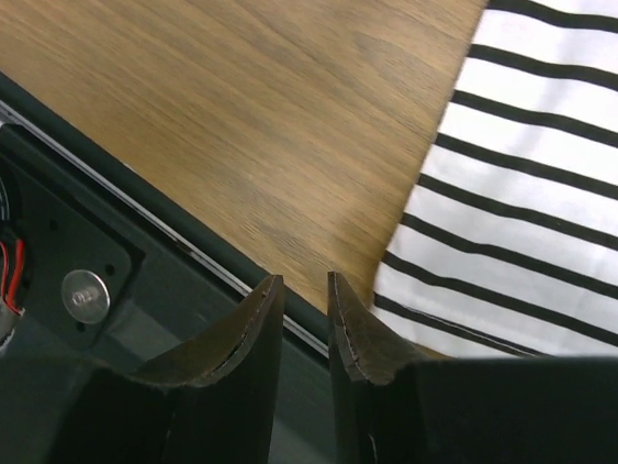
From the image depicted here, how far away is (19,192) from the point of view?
0.778 ft

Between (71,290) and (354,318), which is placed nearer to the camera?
(354,318)

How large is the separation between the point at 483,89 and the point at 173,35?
0.465ft

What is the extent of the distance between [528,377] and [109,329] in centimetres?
24.9

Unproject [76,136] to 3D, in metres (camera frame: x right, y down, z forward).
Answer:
(-0.123, -0.050, 0.231)

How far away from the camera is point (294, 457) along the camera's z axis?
22.6 centimetres

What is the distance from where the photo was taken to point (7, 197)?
0.756ft

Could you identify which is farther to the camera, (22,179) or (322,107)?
(22,179)

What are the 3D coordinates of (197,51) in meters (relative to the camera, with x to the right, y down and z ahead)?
(-0.052, -0.084, 0.202)

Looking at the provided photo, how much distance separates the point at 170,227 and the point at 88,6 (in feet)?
0.38

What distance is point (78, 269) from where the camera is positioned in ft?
0.78

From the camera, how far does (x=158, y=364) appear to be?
7.6 centimetres

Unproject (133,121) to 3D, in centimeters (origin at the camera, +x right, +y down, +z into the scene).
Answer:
(-8.7, -5.5, 21.7)

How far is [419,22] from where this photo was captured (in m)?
0.17

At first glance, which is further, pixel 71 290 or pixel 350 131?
pixel 71 290

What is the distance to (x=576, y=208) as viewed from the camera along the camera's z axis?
0.561ft

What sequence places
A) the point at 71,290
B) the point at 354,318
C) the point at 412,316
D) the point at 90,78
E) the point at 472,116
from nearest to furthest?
the point at 354,318, the point at 472,116, the point at 412,316, the point at 90,78, the point at 71,290

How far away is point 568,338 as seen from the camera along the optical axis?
0.591 feet

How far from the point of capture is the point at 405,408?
0.105ft

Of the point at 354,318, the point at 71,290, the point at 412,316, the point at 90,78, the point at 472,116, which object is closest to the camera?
the point at 354,318

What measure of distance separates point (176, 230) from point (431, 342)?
0.14 meters

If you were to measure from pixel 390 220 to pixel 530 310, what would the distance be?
7.1cm

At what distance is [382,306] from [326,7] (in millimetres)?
133
